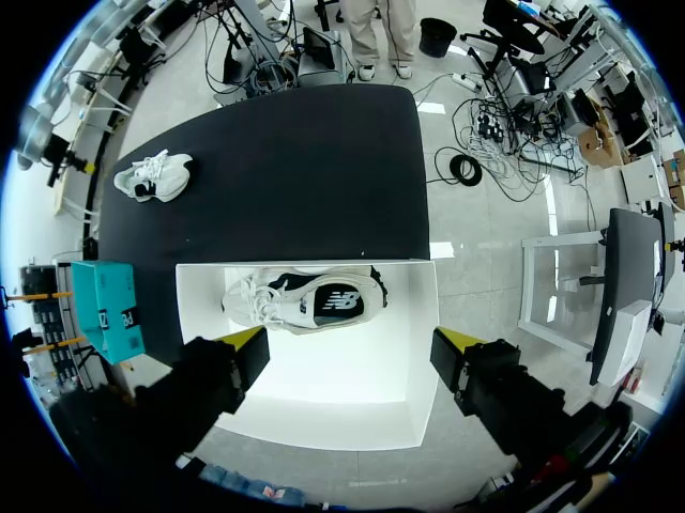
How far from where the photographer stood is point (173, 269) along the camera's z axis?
42.6 cm

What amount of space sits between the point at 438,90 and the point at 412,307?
1.490 meters

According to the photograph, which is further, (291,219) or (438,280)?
(438,280)

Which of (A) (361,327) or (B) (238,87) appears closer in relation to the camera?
(A) (361,327)

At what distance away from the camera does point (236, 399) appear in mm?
71

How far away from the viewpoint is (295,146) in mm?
411

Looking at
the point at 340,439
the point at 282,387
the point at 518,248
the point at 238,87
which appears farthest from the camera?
the point at 518,248

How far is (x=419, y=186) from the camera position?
15.45 inches

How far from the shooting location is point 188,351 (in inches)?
2.68

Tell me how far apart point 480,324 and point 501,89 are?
1.603 meters

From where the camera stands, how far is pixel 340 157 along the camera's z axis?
0.404 metres

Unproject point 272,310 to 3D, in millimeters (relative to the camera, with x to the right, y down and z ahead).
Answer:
(-118, 93, 318)

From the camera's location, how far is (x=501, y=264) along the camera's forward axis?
3.641 feet

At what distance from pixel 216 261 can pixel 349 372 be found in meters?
0.353

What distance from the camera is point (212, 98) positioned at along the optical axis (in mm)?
1244

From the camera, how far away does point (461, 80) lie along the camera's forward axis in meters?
1.108

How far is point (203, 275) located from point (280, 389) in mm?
284

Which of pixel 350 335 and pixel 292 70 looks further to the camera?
pixel 292 70

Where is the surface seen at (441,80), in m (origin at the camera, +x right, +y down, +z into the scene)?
(0.636, -1.179, 1.150)

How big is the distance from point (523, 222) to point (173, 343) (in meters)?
1.753

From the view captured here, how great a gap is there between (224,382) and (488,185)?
1.437 meters

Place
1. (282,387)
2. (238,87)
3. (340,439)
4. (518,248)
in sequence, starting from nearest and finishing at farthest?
(340,439)
(282,387)
(238,87)
(518,248)

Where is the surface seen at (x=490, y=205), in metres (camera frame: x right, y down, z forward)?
(0.823, -0.256, 1.122)
